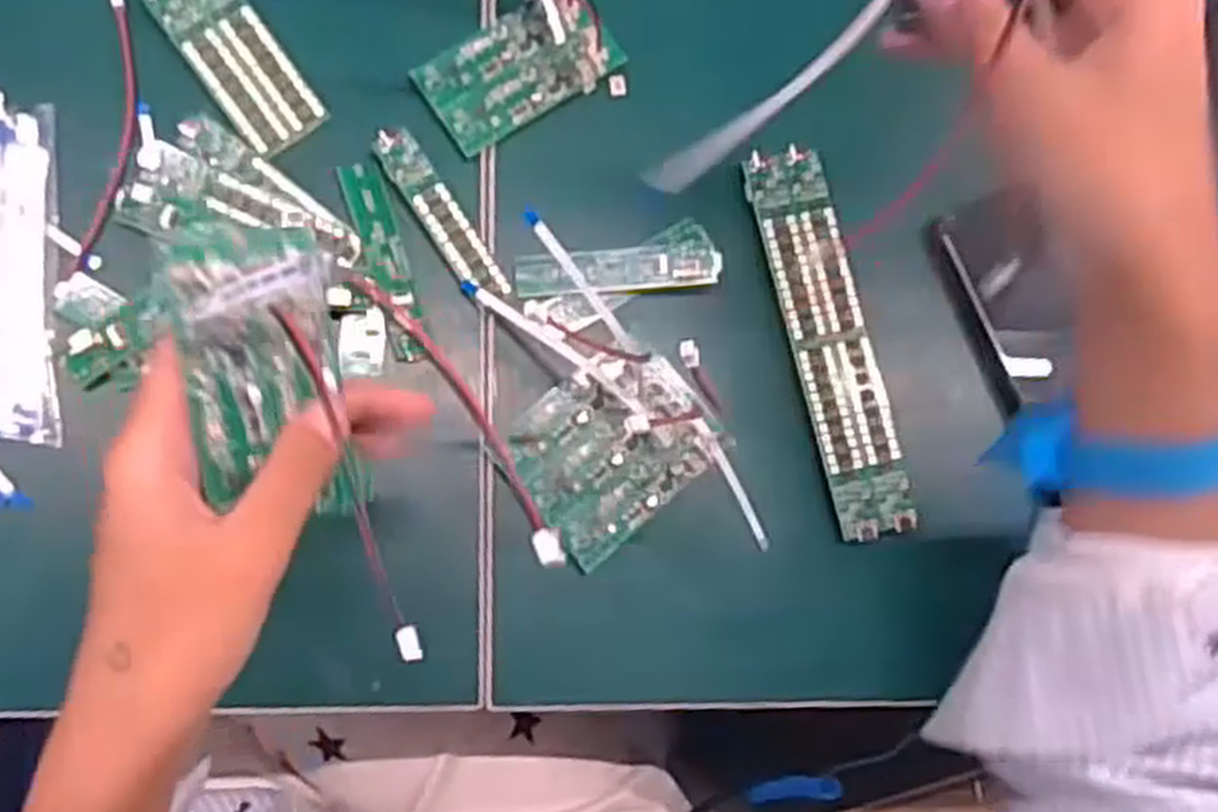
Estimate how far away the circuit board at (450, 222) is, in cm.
43.5
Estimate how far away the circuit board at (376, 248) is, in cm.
43.1
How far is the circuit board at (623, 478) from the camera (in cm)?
43.2
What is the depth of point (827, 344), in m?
0.444
